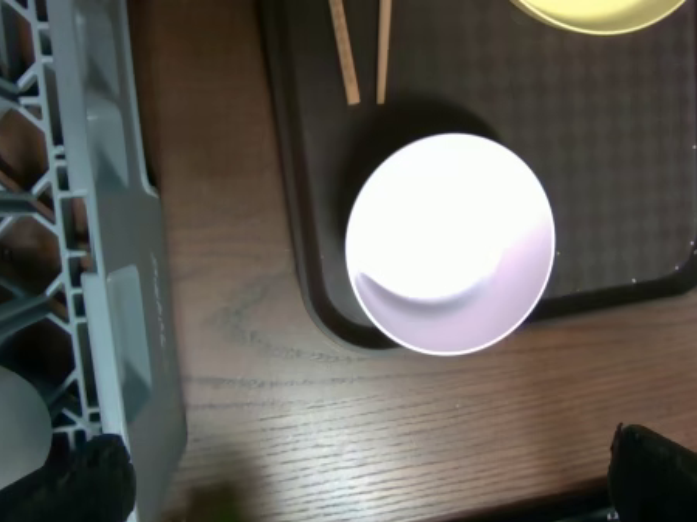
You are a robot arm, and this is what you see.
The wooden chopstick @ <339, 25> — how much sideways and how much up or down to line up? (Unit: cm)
Left: 1.3 centimeters; up: 7.6 centimeters.
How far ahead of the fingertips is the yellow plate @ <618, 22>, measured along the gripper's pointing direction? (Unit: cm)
Approx. 27.9 centimeters.
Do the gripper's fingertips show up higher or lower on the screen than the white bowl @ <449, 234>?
Lower.
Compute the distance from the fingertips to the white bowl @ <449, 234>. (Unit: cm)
Approx. 23.3 centimeters.
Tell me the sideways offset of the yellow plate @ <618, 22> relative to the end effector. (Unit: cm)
Right: 16.0 centimeters.
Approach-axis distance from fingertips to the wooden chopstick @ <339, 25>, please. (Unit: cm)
Approx. 25.1 centimeters.
